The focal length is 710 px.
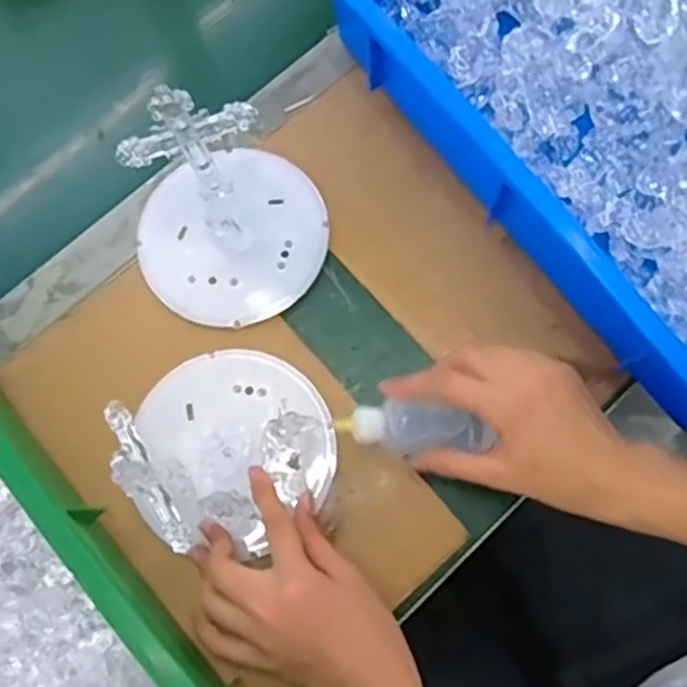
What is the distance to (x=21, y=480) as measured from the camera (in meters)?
0.38

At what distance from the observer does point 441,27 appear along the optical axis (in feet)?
1.55

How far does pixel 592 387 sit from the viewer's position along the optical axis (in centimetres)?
46.1

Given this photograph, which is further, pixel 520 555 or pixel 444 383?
pixel 520 555

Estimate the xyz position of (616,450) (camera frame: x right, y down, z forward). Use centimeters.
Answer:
(14.7, 5.7, 37.8)

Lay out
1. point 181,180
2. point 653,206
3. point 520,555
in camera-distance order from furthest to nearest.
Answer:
1. point 520,555
2. point 181,180
3. point 653,206

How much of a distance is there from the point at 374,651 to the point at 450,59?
0.37 m

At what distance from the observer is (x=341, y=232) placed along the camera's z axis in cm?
49.1

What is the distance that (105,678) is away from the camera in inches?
15.82

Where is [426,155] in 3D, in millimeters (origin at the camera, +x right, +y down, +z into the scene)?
(60, -135, 502)

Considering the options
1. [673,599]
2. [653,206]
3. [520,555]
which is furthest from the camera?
[520,555]

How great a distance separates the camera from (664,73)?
44.5 cm

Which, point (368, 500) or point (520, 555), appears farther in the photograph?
point (520, 555)

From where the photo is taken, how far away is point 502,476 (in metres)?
0.39

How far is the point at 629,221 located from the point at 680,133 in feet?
0.22

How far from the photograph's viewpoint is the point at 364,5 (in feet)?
1.42

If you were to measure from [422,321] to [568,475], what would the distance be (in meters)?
0.15

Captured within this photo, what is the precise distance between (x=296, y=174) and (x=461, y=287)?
0.14 metres

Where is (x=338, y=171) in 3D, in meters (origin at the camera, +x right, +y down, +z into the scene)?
(-0.003, -0.123, 0.502)

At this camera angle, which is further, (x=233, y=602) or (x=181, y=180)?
(x=181, y=180)

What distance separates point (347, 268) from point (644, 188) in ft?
0.66

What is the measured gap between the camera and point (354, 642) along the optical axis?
1.269ft

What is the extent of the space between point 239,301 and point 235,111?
12.5 centimetres
